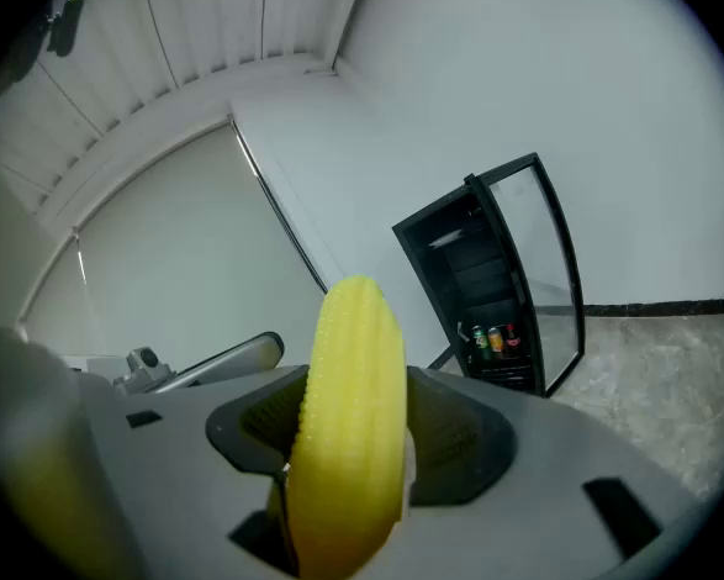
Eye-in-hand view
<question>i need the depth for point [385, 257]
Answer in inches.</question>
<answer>roughly 46.7 in</answer>
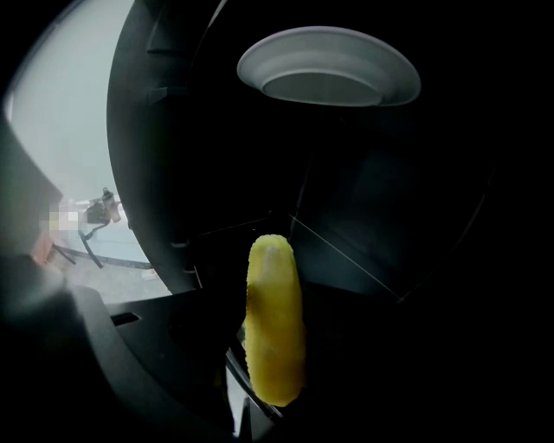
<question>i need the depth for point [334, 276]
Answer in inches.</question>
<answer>roughly 9.5 in</answer>
